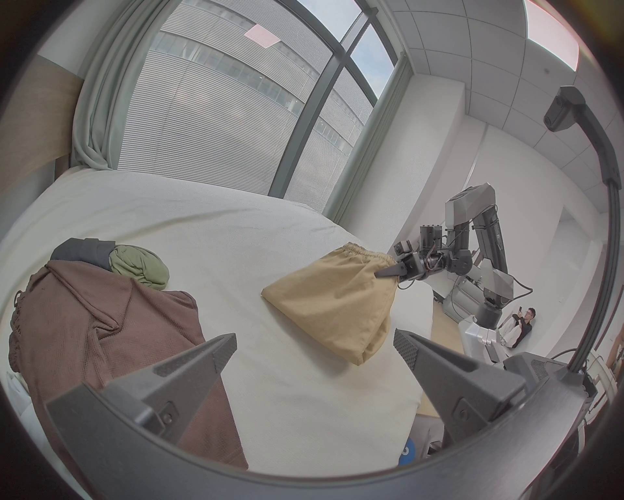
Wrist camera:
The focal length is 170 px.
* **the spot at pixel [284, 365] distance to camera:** 24.4 cm.
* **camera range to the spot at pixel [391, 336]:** 41.0 cm.
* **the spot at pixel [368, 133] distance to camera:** 167.0 cm.
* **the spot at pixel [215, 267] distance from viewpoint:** 37.3 cm.
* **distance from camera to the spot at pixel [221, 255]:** 42.2 cm.
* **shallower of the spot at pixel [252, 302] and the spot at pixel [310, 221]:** The spot at pixel [252, 302].
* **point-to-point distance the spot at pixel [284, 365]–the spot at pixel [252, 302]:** 14.7 cm.
